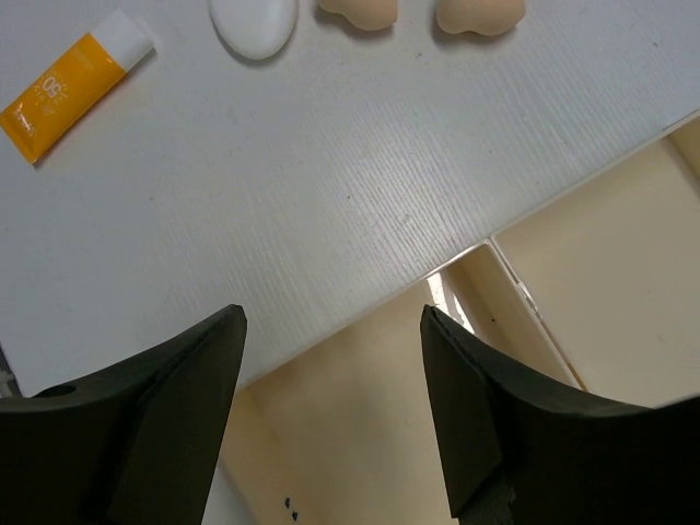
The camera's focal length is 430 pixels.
Question: Report the depth value at point x=245, y=207. I need it in metres. Format: JSON
Answer: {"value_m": 0.285}

Question: Please report the distance between the lens and point x=491, y=308. I need it in metres. Format: JSON
Answer: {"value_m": 0.264}

Question: Find the distance between point x=469, y=385 and point x=295, y=78. I need it in metres. Format: JSON
Answer: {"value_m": 0.260}

Question: depth from camera for point x=295, y=78
I need it in metres. Format: JSON
Answer: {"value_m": 0.291}

